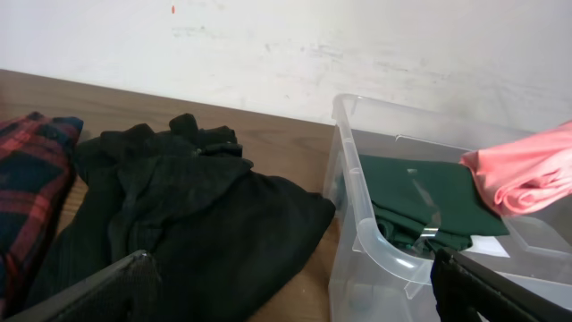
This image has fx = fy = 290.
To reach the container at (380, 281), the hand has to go right.
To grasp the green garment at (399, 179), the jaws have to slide right.
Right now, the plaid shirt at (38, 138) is 14.3 in from the gripper tips.
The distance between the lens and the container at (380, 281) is 7.2 in.
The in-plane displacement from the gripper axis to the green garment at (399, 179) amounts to 5.3 in right and 3.9 in down.
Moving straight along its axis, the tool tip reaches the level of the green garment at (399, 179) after 9.1 in.
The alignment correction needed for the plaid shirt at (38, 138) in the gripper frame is 10.9 in left and 1.8 in down.
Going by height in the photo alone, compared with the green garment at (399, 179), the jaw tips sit lower.
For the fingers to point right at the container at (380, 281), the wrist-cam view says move down.
